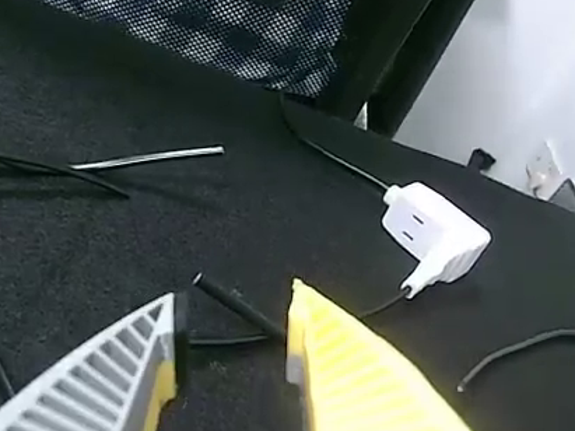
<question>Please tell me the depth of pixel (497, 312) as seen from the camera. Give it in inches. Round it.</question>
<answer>about 13 inches</answer>
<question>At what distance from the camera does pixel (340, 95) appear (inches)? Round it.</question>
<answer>about 21 inches</answer>
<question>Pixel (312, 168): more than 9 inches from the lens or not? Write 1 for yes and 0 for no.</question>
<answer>1</answer>
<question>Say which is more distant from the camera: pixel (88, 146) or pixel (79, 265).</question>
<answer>pixel (88, 146)</answer>
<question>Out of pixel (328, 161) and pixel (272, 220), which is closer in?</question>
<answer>pixel (272, 220)</answer>
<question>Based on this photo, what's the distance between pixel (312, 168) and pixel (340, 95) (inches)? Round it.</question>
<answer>about 7 inches</answer>
